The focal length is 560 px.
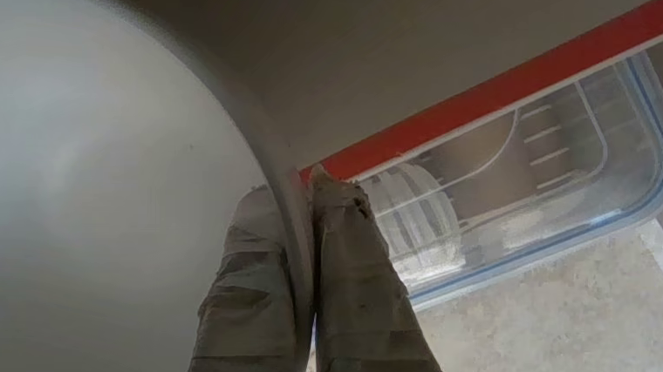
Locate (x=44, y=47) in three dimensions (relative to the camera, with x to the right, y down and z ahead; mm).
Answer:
(-69, -34, 129)

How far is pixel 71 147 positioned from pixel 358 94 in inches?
3.47

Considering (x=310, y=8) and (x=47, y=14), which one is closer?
(x=47, y=14)

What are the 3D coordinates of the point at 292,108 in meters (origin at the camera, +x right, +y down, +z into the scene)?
(-0.013, -0.025, 0.185)

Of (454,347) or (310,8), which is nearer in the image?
(310,8)

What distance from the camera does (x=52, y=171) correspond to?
0.152m

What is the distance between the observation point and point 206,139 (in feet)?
0.500

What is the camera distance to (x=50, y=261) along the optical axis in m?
0.153

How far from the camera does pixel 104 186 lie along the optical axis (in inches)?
6.16

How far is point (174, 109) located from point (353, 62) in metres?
0.060

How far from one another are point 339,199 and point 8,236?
9.9 centimetres

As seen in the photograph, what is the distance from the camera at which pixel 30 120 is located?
143mm

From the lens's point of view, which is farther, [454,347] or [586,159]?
[454,347]

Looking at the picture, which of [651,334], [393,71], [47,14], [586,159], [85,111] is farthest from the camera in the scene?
[651,334]

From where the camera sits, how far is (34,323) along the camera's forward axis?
0.481ft

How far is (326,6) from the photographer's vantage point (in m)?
0.181

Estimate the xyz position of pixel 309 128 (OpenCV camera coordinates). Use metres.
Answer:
(-0.008, -0.018, 0.184)

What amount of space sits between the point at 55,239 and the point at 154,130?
4.5 centimetres

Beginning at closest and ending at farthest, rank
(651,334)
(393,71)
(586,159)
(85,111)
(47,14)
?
(47,14), (85,111), (393,71), (586,159), (651,334)

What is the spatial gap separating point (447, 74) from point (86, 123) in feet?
0.347

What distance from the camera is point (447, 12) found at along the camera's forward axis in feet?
0.569

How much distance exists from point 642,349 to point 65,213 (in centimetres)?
63.2

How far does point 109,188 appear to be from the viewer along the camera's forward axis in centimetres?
15.6
